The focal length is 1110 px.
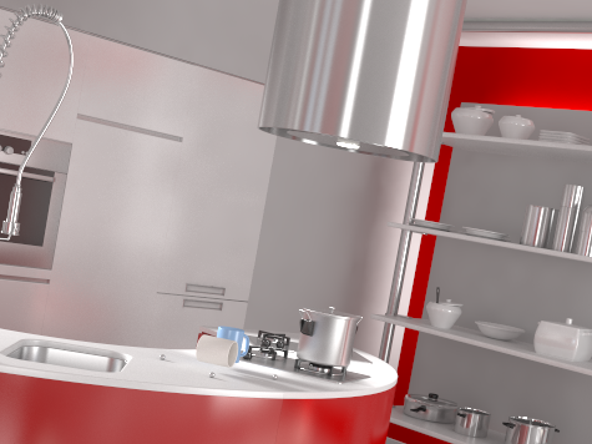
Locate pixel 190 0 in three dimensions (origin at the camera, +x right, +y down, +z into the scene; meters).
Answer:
(-0.52, -1.09, 5.65)

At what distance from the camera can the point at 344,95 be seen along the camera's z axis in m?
3.62

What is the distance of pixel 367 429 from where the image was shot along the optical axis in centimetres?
349

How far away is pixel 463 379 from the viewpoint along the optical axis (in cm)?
619

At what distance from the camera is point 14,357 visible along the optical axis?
10.4 ft

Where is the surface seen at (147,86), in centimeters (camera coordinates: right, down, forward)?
(-71, -65, 555)

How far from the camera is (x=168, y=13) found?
18.3 ft

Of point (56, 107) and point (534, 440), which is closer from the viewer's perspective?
point (56, 107)

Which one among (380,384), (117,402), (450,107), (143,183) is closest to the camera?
(117,402)

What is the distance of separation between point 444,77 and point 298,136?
0.59 metres

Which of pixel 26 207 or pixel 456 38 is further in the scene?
pixel 26 207

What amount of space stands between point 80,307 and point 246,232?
3.41 ft

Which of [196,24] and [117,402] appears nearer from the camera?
[117,402]

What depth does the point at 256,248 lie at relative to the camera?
6103 millimetres

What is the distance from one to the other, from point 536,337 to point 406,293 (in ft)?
5.59

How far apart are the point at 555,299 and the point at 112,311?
7.53 feet

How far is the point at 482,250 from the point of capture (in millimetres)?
6209

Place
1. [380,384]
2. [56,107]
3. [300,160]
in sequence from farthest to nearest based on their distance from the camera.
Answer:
[300,160] → [380,384] → [56,107]

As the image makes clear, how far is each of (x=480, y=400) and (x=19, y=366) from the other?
3.72m

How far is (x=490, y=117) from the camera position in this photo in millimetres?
5871

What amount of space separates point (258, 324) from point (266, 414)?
3.10 meters

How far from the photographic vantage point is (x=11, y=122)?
5112 millimetres

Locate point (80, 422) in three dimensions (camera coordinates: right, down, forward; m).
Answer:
(-0.55, 0.51, 2.85)
